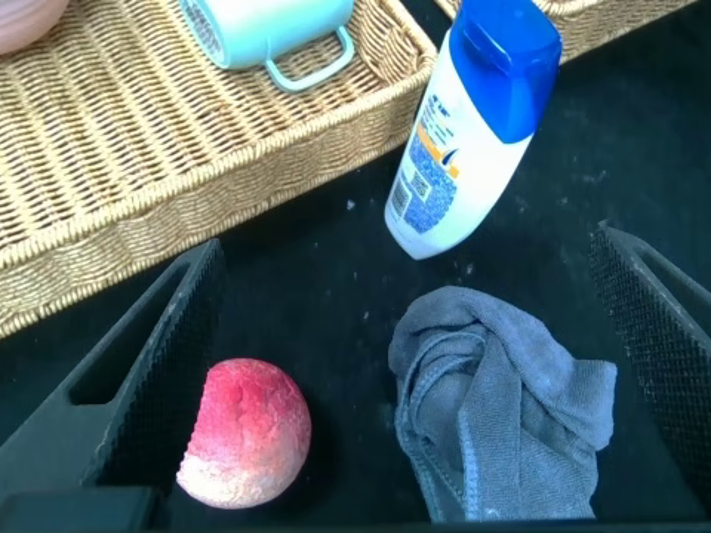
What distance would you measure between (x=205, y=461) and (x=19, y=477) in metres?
0.144

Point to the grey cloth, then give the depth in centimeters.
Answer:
(505,400), 22.3 centimeters

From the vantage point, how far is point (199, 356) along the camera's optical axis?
0.104 meters

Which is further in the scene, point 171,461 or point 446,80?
point 446,80

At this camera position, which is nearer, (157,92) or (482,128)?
(482,128)

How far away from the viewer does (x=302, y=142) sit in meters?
0.270

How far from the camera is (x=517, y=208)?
0.343 metres

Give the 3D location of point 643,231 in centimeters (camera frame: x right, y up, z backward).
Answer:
(21.6, 2.6, -35.1)

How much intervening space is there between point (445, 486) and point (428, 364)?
0.061 meters

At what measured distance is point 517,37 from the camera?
0.175 m

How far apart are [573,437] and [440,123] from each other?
6.56 inches

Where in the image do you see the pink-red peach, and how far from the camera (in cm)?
[248, 430], 20.0 cm

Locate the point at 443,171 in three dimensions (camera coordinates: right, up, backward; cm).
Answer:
(4.3, 4.7, -23.4)

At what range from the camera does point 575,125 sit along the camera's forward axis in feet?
1.259

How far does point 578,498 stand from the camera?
208mm

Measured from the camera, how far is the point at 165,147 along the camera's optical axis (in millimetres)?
316

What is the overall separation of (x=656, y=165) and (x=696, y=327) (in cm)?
36.2

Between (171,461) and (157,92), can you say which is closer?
(171,461)

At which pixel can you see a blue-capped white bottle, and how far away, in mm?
[467, 133], 206 mm

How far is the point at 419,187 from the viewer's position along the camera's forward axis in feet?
0.851
